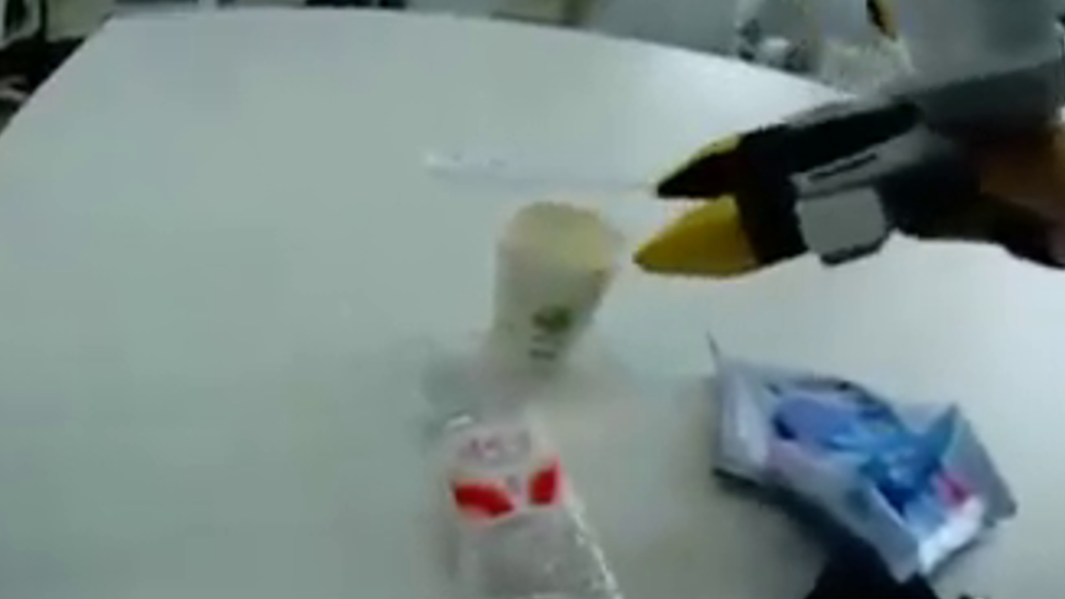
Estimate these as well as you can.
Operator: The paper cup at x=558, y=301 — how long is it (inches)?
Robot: 3.7 in
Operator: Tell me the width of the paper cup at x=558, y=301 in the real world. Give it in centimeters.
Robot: 5.8 cm
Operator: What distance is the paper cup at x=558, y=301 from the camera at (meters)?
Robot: 0.357 m
